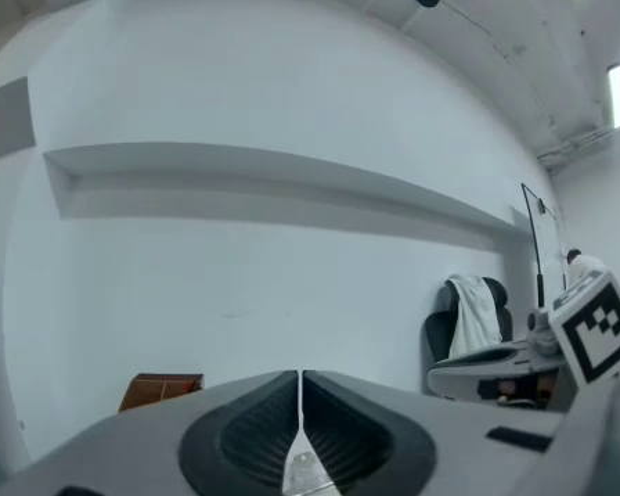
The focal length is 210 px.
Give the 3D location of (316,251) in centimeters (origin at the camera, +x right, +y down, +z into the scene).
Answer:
(2.1, 1.2, 71.0)

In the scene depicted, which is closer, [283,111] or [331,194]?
[283,111]

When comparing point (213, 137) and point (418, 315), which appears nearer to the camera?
point (213, 137)

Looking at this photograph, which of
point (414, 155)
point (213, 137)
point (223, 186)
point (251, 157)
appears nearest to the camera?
point (213, 137)

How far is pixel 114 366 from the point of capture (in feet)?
1.311

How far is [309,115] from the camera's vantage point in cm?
60.5

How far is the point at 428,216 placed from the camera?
97.6 cm

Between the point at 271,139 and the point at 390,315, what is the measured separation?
2.421ft

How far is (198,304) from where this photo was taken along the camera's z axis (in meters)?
0.540

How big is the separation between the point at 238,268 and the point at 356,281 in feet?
1.351

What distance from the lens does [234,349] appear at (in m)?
0.546

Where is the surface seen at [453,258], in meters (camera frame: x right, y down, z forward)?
(0.754, 0.045, 0.992)

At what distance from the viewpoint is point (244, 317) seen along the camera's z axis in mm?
578

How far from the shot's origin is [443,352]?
73.7 centimetres

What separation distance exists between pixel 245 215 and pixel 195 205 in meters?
0.162

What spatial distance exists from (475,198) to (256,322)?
3.722 feet

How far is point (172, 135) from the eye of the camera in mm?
447

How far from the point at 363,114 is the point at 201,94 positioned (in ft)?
1.783

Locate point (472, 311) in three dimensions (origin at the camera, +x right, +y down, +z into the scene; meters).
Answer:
(0.695, 0.255, 0.747)

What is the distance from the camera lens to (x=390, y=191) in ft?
2.644

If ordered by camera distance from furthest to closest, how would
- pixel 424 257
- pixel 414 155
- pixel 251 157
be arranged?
1. pixel 424 257
2. pixel 414 155
3. pixel 251 157

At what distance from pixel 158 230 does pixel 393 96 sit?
106.9 centimetres

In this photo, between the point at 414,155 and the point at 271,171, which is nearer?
the point at 271,171
